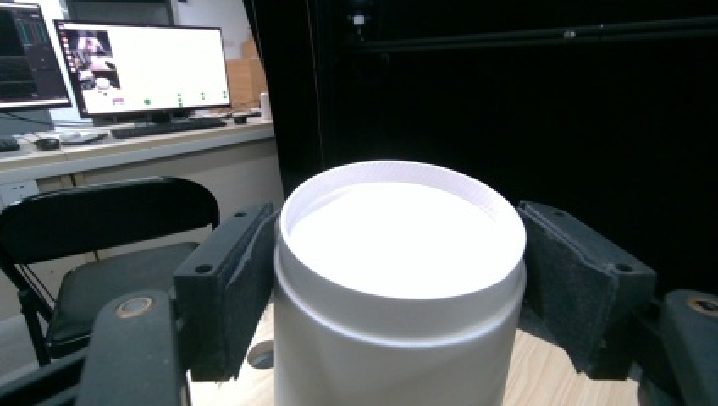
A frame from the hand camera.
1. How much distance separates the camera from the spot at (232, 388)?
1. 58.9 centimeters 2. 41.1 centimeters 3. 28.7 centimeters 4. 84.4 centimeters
2. 41.1 centimeters
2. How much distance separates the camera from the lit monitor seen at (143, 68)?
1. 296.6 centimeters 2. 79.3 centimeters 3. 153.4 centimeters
3. 153.4 centimeters
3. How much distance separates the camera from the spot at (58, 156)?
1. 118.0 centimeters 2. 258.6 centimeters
1. 118.0 centimeters
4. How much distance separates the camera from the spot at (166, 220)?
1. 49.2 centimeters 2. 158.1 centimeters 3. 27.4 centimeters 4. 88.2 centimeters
4. 88.2 centimeters
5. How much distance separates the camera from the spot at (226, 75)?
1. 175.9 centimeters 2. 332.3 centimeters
1. 175.9 centimeters
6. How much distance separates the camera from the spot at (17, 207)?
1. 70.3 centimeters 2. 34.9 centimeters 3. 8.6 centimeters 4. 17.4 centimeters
1. 70.3 centimeters
